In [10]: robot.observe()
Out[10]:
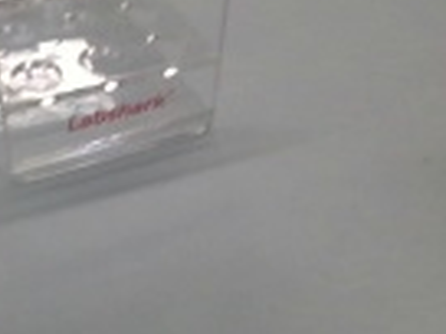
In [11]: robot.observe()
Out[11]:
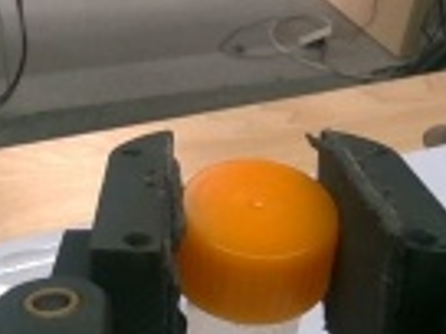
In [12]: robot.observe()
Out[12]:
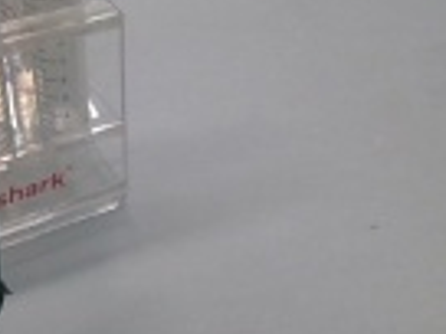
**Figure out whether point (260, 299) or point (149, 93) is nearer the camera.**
Point (260, 299).

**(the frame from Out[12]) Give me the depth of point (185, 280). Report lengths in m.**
0.215 metres.

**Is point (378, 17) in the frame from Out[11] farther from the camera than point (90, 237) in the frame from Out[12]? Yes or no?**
Yes.

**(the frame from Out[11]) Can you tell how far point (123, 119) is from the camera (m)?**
1.618 metres.

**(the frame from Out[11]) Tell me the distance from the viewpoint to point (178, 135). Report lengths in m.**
0.452 metres.

